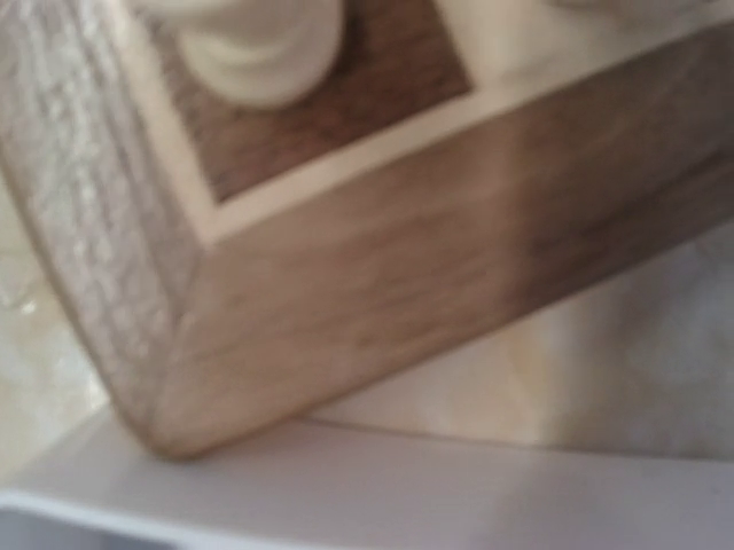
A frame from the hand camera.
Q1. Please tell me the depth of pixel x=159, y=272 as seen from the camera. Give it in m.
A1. 0.063 metres

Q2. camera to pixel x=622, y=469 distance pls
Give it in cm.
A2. 8.7 centimetres

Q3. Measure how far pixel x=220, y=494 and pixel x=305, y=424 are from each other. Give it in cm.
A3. 2.8 centimetres

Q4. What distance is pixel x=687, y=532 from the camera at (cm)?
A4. 6.7 centimetres

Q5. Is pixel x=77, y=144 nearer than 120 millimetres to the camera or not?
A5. yes

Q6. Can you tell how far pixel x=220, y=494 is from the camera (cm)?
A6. 6.4 centimetres

